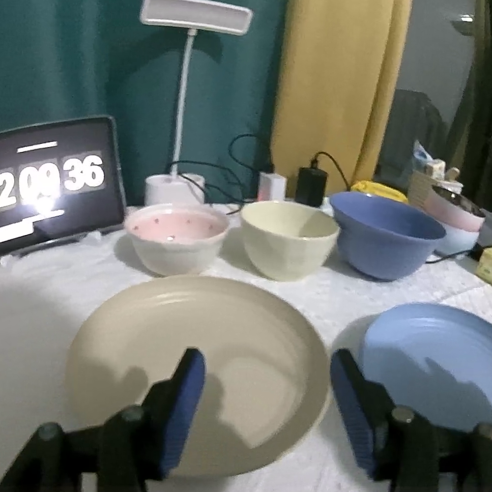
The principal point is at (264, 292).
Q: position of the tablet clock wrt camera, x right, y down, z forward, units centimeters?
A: (-29.5, -12.3, 30.9)
